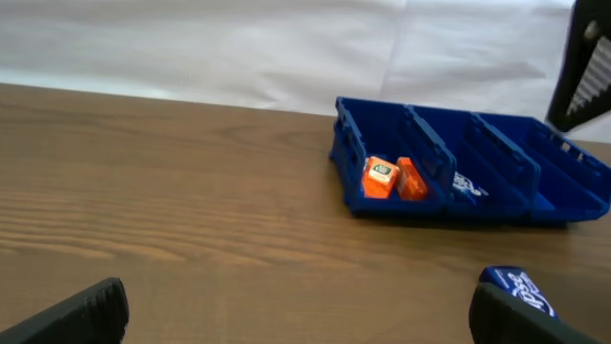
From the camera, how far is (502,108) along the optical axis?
641 millimetres

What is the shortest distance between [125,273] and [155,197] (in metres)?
0.103

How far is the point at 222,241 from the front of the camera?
1.097ft

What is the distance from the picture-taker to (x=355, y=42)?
0.552 meters

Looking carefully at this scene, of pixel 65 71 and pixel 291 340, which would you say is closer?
pixel 291 340

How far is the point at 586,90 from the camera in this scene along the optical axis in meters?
0.217

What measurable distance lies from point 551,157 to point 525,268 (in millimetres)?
187

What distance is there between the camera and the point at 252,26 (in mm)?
530

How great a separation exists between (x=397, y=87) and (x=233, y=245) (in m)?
0.405

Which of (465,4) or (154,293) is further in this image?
(465,4)

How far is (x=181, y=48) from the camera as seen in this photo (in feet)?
1.773

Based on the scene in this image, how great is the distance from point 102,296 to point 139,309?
8.07 inches

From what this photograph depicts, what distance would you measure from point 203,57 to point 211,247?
343 mm

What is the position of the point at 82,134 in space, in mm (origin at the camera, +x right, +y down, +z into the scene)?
(-293, -49, 454)

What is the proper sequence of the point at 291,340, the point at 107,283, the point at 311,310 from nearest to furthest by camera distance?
the point at 107,283 < the point at 291,340 < the point at 311,310

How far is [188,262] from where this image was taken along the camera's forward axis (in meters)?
0.308

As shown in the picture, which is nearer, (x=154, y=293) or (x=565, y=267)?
(x=154, y=293)

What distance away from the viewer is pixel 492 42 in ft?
1.884

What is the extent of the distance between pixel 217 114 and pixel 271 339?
388 millimetres

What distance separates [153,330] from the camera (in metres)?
0.251

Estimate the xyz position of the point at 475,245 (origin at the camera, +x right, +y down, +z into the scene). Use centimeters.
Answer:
(18.2, 7.9, 38.8)

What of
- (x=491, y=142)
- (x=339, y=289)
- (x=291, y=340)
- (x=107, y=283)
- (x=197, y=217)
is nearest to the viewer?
(x=107, y=283)

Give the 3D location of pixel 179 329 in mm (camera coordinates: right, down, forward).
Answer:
(-92, 115, 255)
